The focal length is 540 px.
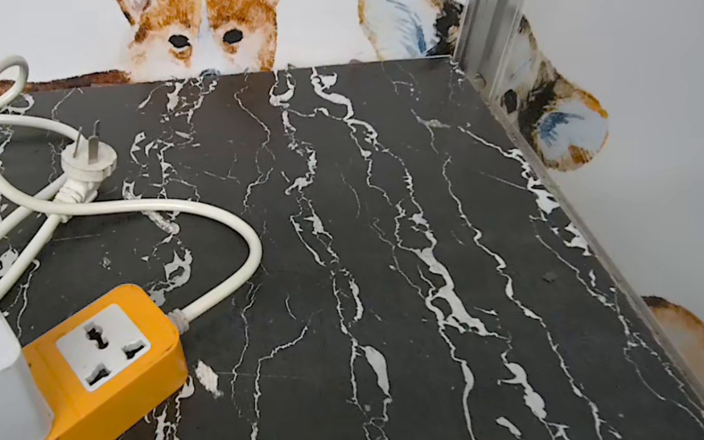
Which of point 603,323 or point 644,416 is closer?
point 644,416

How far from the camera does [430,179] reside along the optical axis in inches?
15.34

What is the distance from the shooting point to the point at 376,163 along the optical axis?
0.395 meters

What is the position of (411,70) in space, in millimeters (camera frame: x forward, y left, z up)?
(490, -46, 120)

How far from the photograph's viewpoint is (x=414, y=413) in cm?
26.7

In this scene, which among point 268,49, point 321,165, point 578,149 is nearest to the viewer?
point 321,165

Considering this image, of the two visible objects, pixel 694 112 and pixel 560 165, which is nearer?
pixel 694 112

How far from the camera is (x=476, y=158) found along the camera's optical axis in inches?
16.17

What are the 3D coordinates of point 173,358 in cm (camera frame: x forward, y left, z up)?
(24.1, 8.5, -6.1)

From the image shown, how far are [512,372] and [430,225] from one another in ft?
0.331

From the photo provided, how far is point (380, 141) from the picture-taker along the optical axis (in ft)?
1.359

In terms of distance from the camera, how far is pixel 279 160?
38.8cm

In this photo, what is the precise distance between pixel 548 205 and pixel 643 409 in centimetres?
13.6

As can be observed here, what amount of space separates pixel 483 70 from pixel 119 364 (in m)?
0.428

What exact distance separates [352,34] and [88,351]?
37.9 cm

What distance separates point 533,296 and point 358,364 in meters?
0.111

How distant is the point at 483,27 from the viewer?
52.8 centimetres

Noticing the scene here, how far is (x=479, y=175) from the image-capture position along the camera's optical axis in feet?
1.303

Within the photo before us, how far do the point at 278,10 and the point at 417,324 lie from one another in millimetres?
306

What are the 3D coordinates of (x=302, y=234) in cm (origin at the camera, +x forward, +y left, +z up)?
(33.9, 3.4, -0.9)

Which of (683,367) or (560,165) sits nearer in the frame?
(683,367)

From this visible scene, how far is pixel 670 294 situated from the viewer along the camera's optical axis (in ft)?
1.268

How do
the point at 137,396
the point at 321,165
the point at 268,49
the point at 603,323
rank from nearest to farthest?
the point at 137,396
the point at 603,323
the point at 321,165
the point at 268,49
